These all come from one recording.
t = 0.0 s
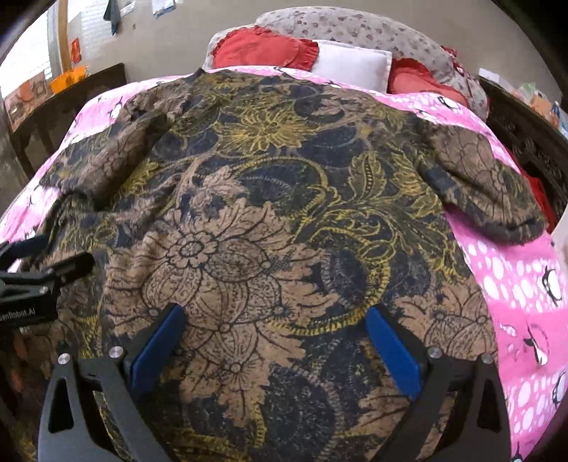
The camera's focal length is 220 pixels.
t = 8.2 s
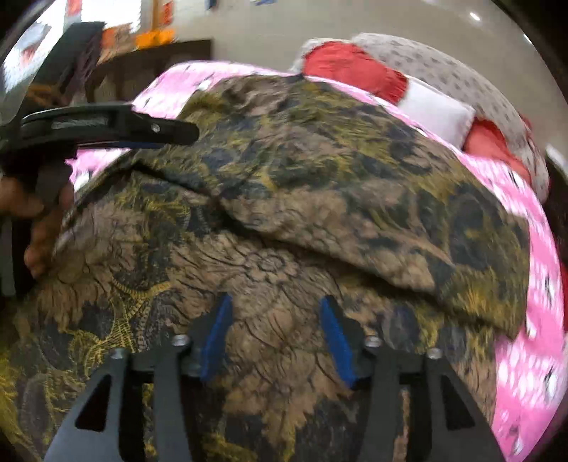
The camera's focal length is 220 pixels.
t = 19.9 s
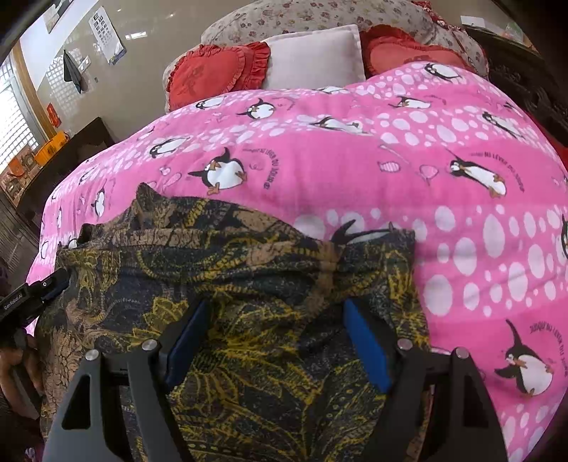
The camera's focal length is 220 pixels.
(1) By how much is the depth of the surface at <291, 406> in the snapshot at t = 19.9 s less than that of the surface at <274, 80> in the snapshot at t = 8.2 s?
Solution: 19.0 cm
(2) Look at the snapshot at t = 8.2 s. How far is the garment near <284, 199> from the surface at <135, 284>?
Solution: roughly 12.9 cm
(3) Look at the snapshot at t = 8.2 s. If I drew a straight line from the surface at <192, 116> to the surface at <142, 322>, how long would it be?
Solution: roughly 25.0 cm
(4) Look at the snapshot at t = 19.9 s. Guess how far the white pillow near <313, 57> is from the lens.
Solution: roughly 41.1 cm
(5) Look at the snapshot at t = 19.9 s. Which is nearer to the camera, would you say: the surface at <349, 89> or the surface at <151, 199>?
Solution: the surface at <151, 199>
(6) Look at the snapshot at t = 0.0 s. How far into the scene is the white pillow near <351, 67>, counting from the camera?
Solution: roughly 51.1 cm
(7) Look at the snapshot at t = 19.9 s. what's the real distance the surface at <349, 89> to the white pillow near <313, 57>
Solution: roughly 33.7 cm
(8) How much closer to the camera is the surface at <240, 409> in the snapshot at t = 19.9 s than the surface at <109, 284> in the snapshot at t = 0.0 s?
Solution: 2.5 cm
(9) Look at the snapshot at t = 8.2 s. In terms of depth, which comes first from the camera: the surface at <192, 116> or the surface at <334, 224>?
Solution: the surface at <334, 224>
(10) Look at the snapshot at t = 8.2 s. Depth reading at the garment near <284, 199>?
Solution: roughly 17.4 cm
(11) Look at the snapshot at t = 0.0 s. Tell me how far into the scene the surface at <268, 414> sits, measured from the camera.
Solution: roughly 7.6 cm
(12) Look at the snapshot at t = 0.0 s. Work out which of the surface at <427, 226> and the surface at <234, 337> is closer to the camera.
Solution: the surface at <234, 337>
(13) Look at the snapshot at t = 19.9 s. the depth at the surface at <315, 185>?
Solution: roughly 12.4 cm
